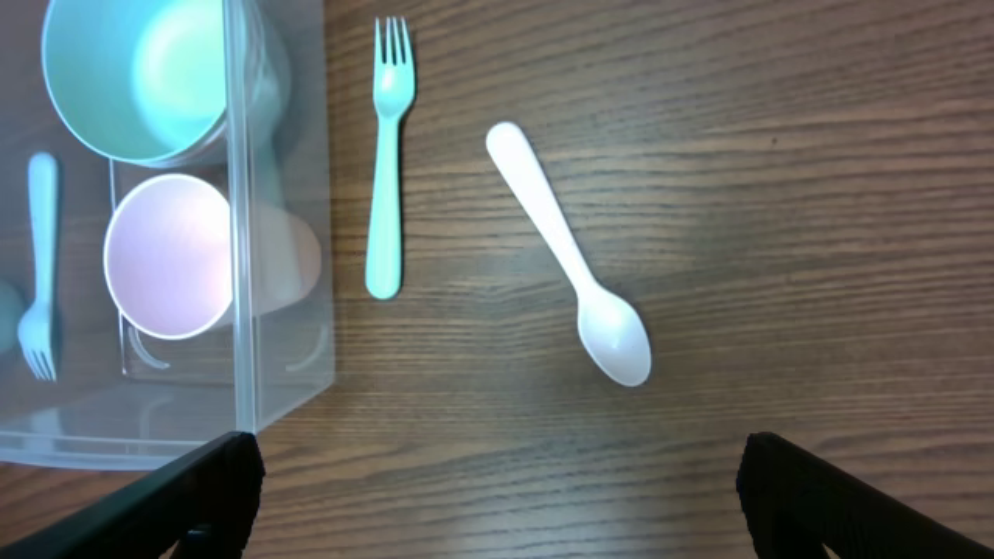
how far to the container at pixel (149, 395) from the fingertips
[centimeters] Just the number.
33.0
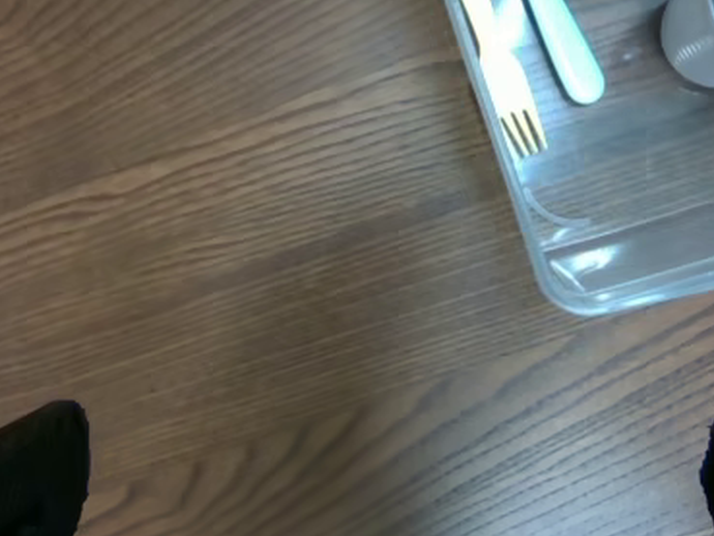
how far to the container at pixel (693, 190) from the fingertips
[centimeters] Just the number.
27.6
